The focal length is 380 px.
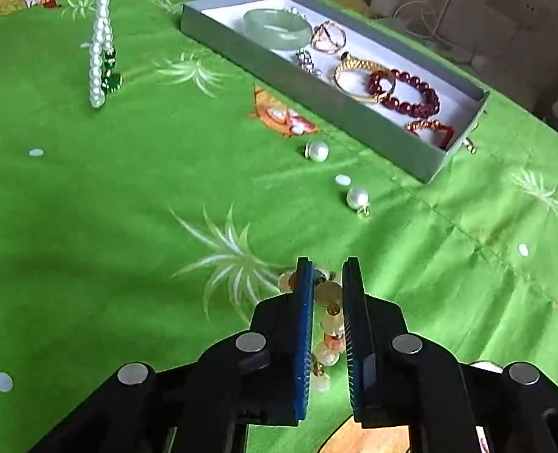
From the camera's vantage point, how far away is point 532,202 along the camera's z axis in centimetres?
27.5

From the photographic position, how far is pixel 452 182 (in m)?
0.27

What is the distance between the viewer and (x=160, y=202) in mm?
208

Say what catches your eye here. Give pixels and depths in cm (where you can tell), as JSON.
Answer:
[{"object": "grey jewelry box", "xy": [323, 108], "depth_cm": 28.2}, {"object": "dark red bead bracelet", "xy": [405, 90]}, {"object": "green pendant", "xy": [110, 75]}, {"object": "pale beaded bracelet", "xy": [332, 328]}, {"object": "green tablecloth", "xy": [79, 233], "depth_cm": 18.3}]

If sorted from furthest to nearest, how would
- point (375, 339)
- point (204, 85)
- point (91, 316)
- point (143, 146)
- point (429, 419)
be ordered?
1. point (204, 85)
2. point (143, 146)
3. point (91, 316)
4. point (375, 339)
5. point (429, 419)

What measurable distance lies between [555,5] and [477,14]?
0.816 feet

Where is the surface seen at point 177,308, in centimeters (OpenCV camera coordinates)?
(-4.8, 3.9, 17.1)

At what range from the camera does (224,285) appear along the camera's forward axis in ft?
0.60

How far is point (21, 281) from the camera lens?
0.519ft

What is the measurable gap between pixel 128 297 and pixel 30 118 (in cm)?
16.8

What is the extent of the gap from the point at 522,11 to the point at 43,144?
1.15 metres

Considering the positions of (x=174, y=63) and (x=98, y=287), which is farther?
(x=174, y=63)

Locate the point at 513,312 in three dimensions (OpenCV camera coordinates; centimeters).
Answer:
(14.3, 5.9, 19.8)

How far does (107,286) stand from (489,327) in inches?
8.19

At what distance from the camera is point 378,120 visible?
25.5 centimetres

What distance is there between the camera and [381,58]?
1.259ft

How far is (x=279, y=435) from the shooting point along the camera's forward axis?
143 millimetres

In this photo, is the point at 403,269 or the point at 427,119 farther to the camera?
the point at 427,119
